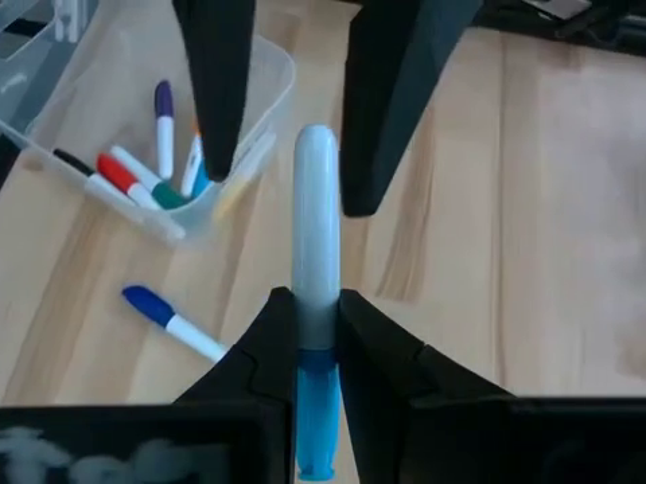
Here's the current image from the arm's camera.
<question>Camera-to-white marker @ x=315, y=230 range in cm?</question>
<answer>roughly 10.0 cm</answer>
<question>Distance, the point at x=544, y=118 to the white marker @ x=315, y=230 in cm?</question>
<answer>roughly 36.2 cm</answer>
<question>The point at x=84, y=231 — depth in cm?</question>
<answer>roughly 29.8 cm</answer>
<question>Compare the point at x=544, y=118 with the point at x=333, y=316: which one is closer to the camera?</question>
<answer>the point at x=333, y=316</answer>
